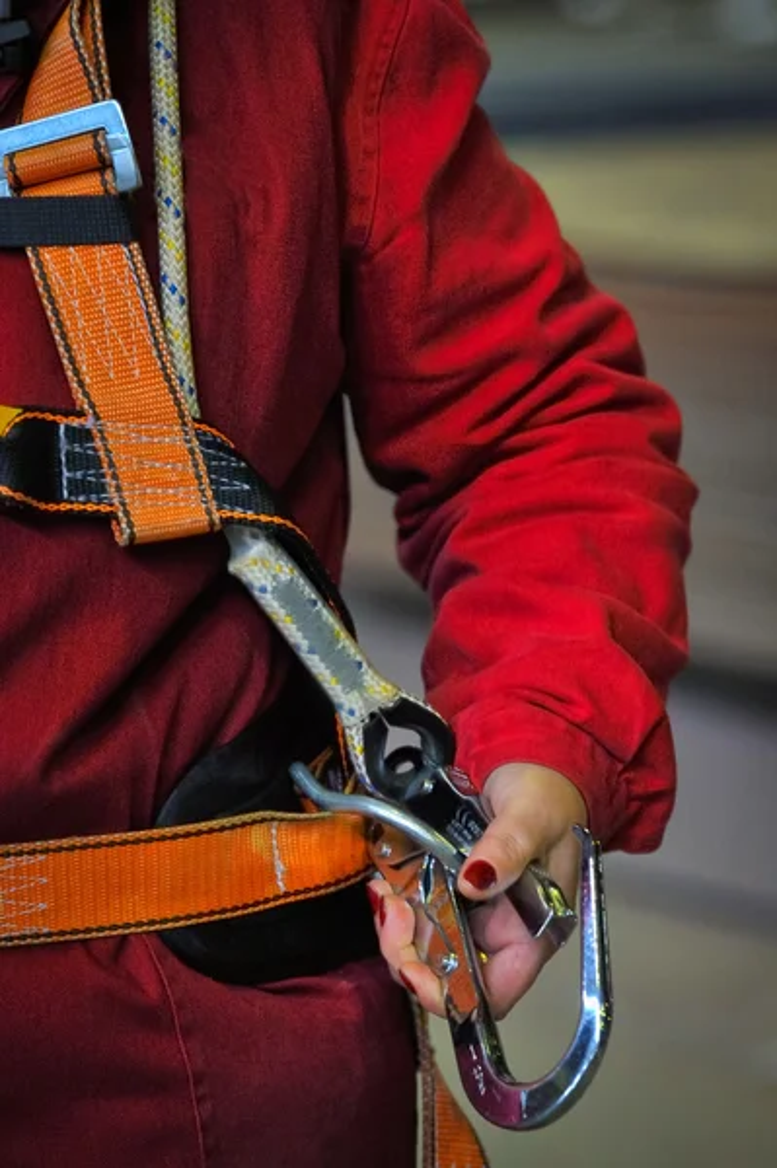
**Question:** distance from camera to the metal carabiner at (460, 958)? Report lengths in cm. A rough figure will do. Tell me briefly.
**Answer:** Its depth is about 114 cm.

